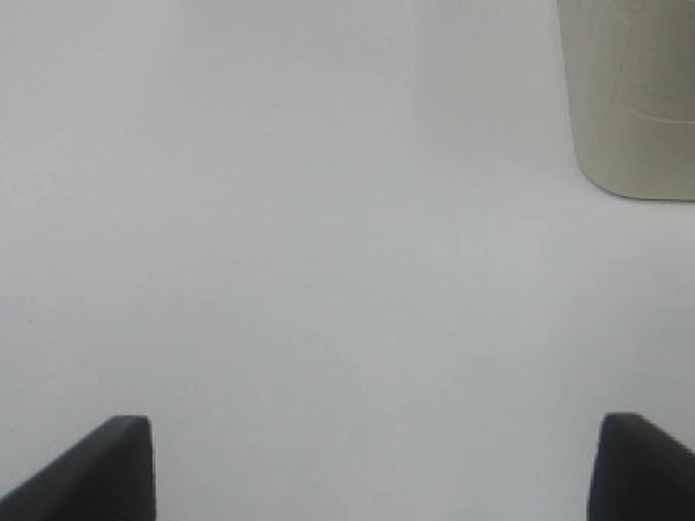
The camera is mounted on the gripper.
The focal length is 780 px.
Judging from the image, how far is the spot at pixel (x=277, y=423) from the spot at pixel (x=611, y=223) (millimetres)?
198
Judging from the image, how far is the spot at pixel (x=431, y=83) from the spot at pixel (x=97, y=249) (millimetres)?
210
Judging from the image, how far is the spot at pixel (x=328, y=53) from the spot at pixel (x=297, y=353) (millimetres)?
202
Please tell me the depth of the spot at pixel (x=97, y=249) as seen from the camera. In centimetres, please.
39.4
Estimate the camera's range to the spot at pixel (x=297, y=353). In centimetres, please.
36.0
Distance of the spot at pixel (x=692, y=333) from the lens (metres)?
0.362
